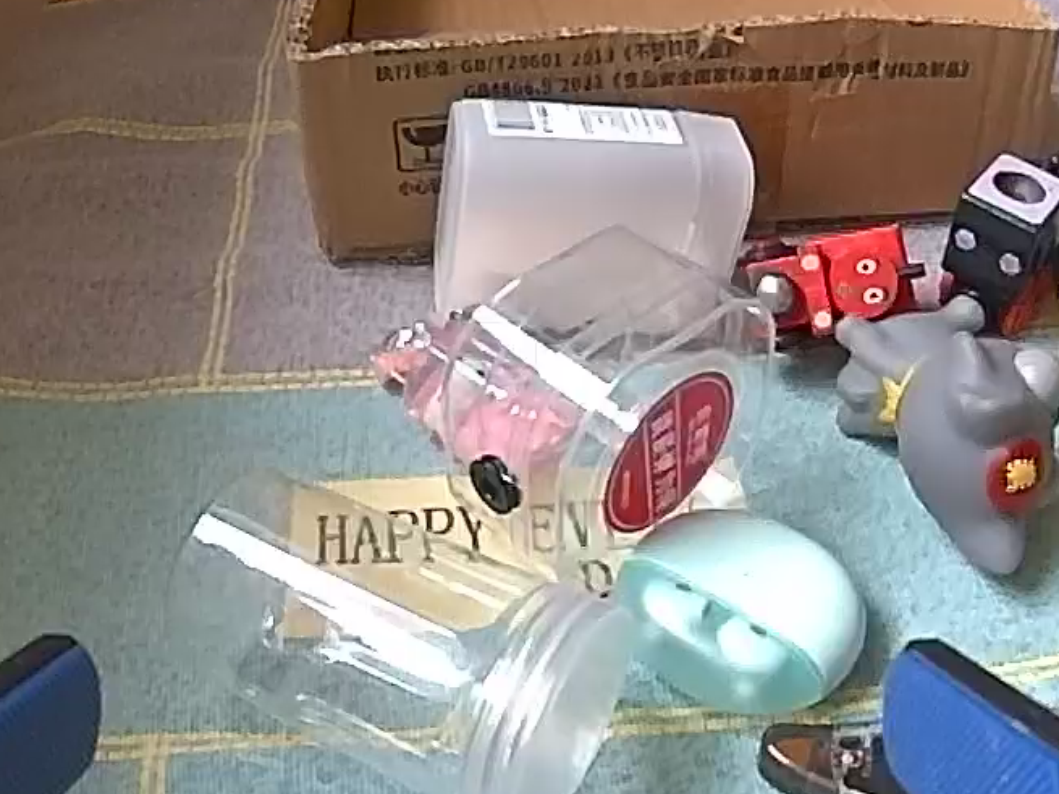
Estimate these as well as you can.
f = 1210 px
Measured across, the mint green egg-shaped case comes to 5.8 cm.
The camera's distance to the mint green egg-shaped case comes out to 26.0 cm.
The mint green egg-shaped case at pixel (744, 613) and the nail clipper at pixel (833, 783) are 4.3 cm apart.
